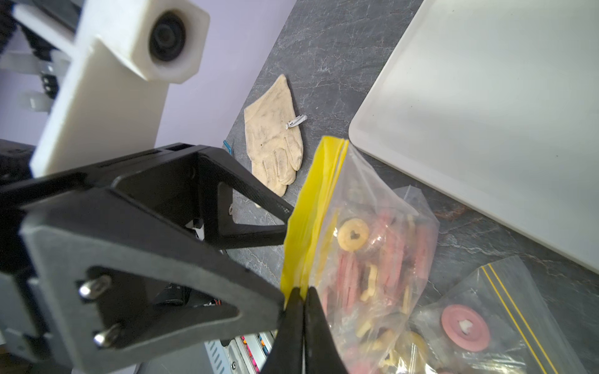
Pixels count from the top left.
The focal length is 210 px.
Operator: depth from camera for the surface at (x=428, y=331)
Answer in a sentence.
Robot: Looking through the camera, the surface at (x=428, y=331) is about 7.4 in away.
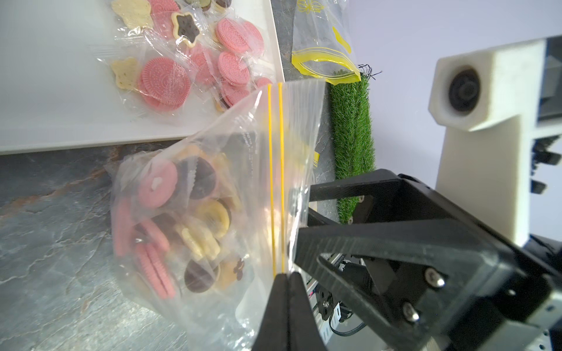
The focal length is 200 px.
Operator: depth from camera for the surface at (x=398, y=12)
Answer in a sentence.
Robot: Looking through the camera, the surface at (x=398, y=12) is about 21.0 in away.
